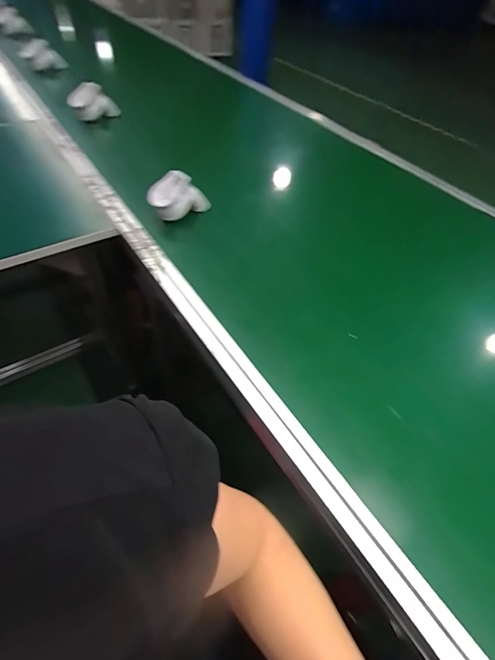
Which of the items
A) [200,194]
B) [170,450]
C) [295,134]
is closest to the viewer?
[170,450]

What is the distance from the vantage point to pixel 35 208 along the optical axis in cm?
78.3

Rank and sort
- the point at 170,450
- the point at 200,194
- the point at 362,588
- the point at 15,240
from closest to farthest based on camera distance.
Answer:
the point at 170,450, the point at 200,194, the point at 362,588, the point at 15,240

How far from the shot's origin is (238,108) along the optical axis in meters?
1.263

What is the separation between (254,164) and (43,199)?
113.1cm

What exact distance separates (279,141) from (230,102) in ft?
1.146

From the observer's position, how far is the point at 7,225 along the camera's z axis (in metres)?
0.824

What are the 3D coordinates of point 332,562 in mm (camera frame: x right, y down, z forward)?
(215, 588, 824)

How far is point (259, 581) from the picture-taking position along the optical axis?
29.8 cm

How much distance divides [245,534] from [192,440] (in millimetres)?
158

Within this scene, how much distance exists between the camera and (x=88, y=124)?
1.013 m

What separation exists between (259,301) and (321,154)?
0.720 m

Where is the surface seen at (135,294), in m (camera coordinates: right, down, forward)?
(-0.307, -0.097, 0.893)

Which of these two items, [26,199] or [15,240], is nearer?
[26,199]

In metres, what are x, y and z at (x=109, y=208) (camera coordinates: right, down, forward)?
(-0.314, -0.275, 0.742)

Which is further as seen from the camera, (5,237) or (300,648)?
(5,237)

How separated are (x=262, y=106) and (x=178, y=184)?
32.97 inches

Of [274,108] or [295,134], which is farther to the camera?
[295,134]

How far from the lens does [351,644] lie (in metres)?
0.283

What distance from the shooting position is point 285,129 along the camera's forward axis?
1.357m

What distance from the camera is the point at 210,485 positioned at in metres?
0.210

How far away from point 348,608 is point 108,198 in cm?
108.8

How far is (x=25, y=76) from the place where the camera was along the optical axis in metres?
1.203
